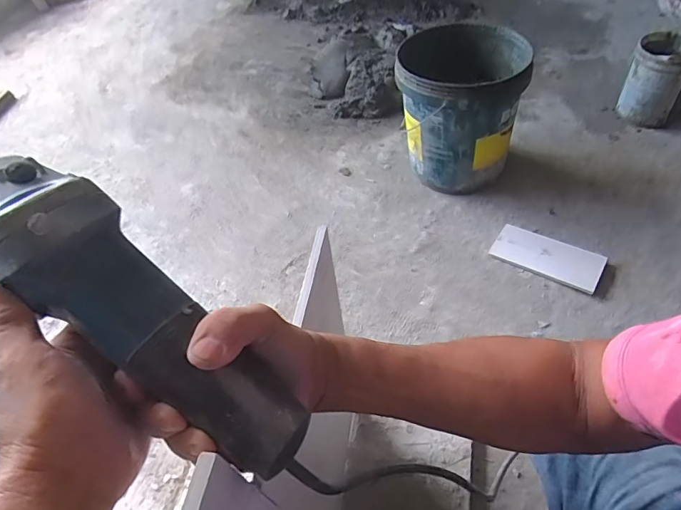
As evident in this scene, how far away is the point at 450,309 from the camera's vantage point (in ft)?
3.074

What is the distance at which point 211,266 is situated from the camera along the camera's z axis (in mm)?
1112

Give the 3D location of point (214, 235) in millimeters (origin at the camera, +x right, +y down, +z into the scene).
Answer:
(-317, -50, 1177)

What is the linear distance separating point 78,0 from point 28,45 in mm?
397

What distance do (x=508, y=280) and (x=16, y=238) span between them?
89.1 cm

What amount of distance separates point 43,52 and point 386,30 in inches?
53.62

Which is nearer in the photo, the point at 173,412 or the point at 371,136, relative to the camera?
the point at 173,412

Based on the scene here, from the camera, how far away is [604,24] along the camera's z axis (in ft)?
4.722

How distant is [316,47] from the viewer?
1.685 m

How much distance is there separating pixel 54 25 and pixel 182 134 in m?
1.096

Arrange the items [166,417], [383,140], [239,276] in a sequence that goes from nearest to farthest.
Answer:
[166,417]
[239,276]
[383,140]

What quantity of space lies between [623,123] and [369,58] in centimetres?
77.4

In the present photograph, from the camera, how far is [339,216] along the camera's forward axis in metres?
1.138

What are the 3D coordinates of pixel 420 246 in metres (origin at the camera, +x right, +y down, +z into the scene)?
(0.191, -0.020, 1.044)

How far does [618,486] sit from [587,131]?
101.8 cm

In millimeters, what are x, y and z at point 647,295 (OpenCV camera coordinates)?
(646, 85, 881)

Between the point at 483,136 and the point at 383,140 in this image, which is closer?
the point at 483,136

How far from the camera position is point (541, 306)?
0.908m

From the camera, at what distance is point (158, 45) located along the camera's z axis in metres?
1.858

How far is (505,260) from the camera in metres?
0.979

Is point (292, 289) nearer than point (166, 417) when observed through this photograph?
No

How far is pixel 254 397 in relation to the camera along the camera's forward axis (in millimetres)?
262

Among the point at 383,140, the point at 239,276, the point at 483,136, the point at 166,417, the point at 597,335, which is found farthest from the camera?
the point at 383,140
